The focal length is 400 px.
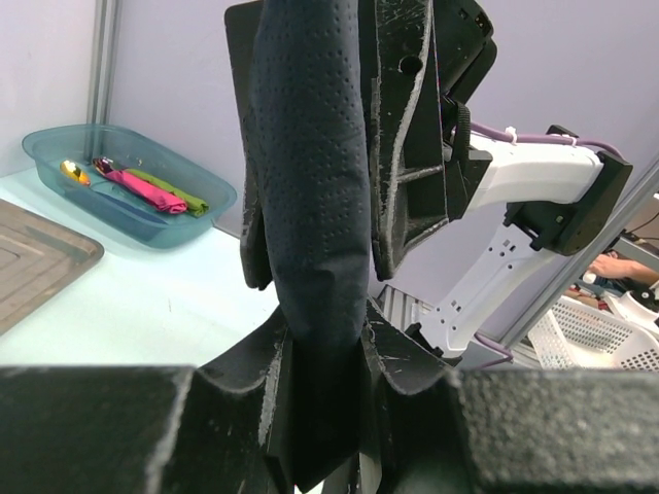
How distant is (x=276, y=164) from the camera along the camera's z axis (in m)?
0.10

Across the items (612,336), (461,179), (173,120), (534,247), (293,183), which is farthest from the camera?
(612,336)

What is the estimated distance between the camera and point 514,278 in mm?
492

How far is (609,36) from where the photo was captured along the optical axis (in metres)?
0.63

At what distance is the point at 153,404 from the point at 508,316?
0.95 meters

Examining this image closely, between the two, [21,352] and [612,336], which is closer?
[21,352]

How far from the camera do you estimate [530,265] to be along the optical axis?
1.568ft

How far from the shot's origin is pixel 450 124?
276mm

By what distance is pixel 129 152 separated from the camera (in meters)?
0.89

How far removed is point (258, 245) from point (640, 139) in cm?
80.8

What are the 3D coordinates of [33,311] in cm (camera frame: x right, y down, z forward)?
(-39.7, 8.1, 52.7)

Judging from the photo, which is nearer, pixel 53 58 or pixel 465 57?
pixel 465 57

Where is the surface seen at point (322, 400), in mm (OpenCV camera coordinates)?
(-3, 42, 113)

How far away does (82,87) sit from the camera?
0.81 m

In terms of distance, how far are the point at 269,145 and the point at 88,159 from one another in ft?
3.05

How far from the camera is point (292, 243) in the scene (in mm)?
101

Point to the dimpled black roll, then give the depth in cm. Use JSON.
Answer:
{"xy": [309, 185], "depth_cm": 9.7}

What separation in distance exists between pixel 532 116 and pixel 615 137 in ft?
0.47
